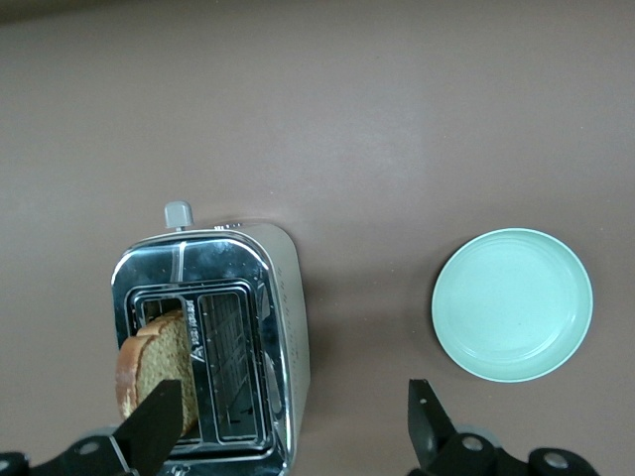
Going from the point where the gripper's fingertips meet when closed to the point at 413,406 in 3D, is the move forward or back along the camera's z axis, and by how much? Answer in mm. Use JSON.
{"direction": "back", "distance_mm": 23}

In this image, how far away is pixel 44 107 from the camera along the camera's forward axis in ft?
1.676

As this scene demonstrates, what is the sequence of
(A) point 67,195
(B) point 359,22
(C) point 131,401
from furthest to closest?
(A) point 67,195 → (B) point 359,22 → (C) point 131,401

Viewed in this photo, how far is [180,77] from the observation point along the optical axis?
49.7 centimetres

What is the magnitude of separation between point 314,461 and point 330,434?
48 millimetres

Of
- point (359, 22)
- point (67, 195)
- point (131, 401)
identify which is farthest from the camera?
point (67, 195)

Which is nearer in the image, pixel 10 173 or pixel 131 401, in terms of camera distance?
pixel 131 401

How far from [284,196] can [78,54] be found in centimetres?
33.0

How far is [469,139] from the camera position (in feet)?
1.593

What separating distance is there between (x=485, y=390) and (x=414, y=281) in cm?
17.9

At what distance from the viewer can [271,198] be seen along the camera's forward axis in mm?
506

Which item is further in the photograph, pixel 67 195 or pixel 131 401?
pixel 67 195

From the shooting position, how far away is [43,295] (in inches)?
21.11

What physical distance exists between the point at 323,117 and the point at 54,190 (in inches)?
14.99

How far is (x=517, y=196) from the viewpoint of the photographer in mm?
489

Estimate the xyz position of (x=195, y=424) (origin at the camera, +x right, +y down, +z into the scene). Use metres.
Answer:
(-0.118, 0.173, 0.362)

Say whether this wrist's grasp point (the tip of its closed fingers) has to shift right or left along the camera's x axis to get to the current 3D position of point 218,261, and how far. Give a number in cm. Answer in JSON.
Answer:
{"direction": "left", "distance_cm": 7.7}

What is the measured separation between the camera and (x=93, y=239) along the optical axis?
1.721ft

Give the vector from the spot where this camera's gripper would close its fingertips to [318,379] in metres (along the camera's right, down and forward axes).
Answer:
(0.008, 0.126, 0.363)

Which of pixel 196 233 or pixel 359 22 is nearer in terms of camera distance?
pixel 196 233

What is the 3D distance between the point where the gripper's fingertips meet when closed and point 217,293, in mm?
188

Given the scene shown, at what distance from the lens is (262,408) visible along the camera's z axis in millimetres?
348

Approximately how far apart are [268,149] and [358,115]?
12.4 centimetres

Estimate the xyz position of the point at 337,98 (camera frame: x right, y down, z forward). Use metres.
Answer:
(0.022, -0.183, 0.489)

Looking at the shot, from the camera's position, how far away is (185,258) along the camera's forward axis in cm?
33.2

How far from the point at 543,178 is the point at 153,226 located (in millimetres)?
514

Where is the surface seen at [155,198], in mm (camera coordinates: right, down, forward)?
(-222, -59, 515)
